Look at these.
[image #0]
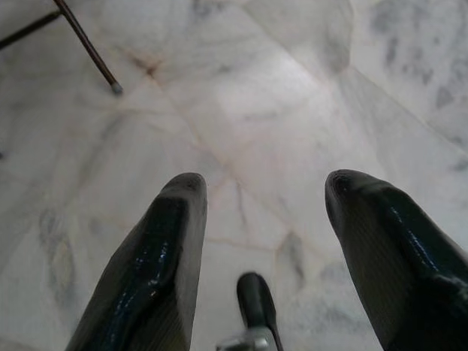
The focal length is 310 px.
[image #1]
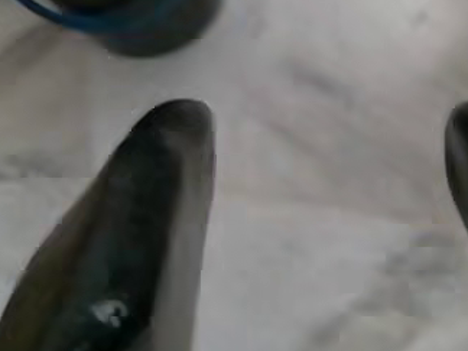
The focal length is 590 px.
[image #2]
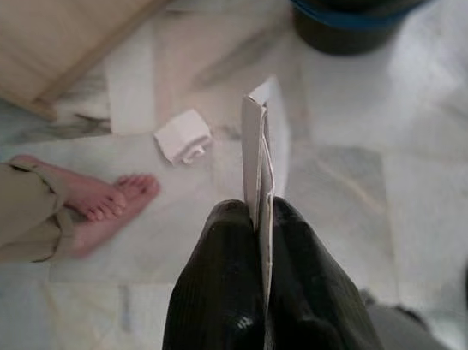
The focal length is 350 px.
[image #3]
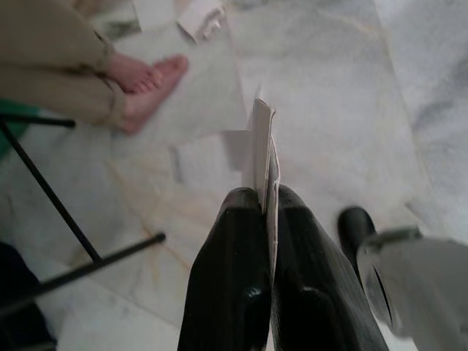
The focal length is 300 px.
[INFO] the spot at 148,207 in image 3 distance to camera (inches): 29.7
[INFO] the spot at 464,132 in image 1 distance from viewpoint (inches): 3.5
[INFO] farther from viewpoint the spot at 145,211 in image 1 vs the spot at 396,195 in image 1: spot at 396,195 in image 1
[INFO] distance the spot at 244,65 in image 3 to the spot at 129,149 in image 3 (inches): 14.6
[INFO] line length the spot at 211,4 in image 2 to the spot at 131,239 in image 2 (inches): 22.0
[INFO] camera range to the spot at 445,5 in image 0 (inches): 30.0
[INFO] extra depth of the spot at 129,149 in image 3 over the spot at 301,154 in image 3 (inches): 5.7
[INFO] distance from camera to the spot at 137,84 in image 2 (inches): 30.6
